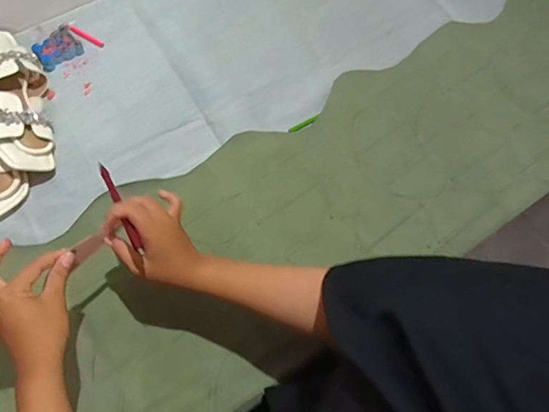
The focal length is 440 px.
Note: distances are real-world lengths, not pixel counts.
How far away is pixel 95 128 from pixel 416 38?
567 mm

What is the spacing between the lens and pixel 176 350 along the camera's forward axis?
55.5 cm

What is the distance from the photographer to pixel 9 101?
58.2cm

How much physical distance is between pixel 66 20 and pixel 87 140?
0.236 metres

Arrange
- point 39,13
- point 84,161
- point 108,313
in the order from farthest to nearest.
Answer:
1. point 39,13
2. point 84,161
3. point 108,313

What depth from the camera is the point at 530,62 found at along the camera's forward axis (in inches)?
30.70

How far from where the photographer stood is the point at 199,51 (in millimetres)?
715

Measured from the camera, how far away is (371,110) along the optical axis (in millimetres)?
704

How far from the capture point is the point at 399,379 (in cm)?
24.1

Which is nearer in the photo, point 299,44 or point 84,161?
point 84,161

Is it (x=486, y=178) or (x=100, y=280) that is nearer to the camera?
(x=100, y=280)

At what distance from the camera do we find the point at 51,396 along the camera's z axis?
14.67 inches

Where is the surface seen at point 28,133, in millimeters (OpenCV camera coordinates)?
(-352, -104, 589)

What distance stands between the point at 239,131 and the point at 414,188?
0.910 ft

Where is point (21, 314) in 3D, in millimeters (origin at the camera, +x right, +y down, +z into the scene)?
(-235, 100, 393)

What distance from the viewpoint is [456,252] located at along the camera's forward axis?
2.127 ft

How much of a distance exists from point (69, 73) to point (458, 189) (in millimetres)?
639

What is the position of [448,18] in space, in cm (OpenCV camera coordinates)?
(31.5, -34.4, 80.9)

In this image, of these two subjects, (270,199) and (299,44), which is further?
(299,44)

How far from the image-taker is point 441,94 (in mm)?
737

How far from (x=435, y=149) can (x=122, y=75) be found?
51.5cm

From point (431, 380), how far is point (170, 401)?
15.38 inches

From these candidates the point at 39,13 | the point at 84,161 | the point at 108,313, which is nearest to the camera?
the point at 108,313
